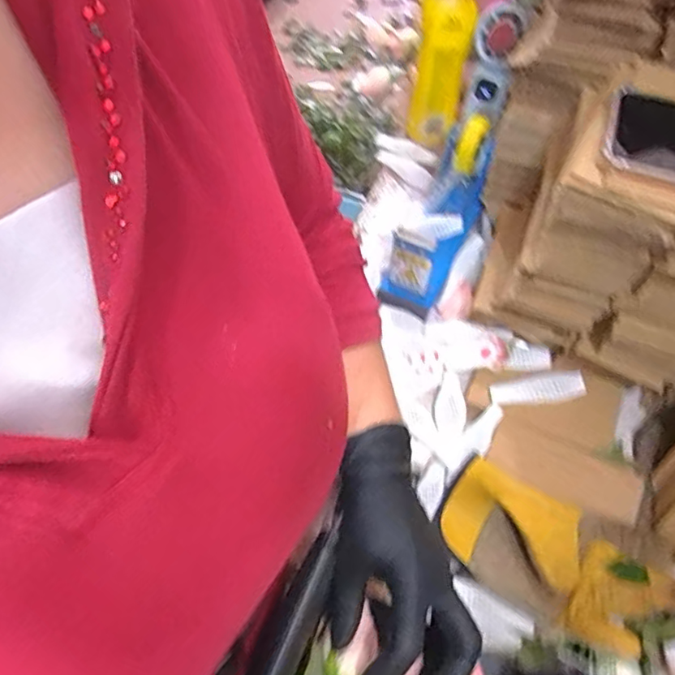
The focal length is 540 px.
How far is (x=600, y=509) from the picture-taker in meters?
0.481

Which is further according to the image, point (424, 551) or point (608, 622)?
point (608, 622)

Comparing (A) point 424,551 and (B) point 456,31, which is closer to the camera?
(A) point 424,551

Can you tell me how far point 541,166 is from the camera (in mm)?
546

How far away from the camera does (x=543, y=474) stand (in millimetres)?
506

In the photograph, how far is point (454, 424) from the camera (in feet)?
1.711

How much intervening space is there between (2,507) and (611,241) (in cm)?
42.2

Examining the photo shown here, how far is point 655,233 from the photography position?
1.237 ft

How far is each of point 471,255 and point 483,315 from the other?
0.079 m

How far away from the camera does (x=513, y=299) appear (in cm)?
50.0

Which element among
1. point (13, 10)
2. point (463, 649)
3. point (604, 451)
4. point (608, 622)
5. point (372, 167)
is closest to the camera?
point (13, 10)

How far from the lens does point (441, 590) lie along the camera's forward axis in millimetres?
318

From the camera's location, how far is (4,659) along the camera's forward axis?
0.467 feet

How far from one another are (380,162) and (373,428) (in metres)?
0.474

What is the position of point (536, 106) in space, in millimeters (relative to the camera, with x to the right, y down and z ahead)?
(192, -222, 525)

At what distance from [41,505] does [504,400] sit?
46.1 cm

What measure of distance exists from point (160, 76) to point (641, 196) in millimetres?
328

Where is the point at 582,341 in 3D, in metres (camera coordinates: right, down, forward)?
(0.234, 0.004, 0.512)

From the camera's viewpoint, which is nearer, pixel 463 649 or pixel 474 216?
pixel 463 649

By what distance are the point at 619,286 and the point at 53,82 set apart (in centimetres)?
42.8

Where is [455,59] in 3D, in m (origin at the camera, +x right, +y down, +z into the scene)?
(0.138, -0.325, 0.640)

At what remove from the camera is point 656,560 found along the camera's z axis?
1.483 feet

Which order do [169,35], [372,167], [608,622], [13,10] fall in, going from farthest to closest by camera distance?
[372,167], [608,622], [169,35], [13,10]
